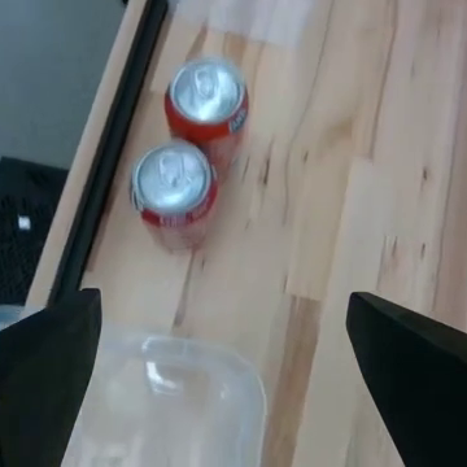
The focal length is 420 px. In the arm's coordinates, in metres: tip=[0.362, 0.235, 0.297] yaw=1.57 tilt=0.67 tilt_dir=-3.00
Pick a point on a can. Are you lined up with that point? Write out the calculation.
Can: at (206, 95)
Going straight down, the gripper lands at: (237, 354)
Error right in the image ≈ -0.015 m
Error up in the image ≈ 0.177 m
Image right, in the arm's axes = (cos(yaw), sin(yaw)) = (cos(1.57), sin(1.57)) = (0.001, 1.000)
Image up, in the arm's axes = (-sin(yaw), cos(yaw)) = (-1.000, 0.001)
Move = error right × image right + error up × image up = -0.015 × (0.001, 1.000) + 0.177 × (-1.000, 0.001) = (-0.177, -0.015) m
Goal = tip + move = (0.362, 0.235) + (-0.177, -0.015) = (0.185, 0.220) m
Length of the move = √((-0.177)² + (-0.015)²) = 0.178 m
Lined up (within 0.02 m)? 0.178 ≥ 0.02, so no
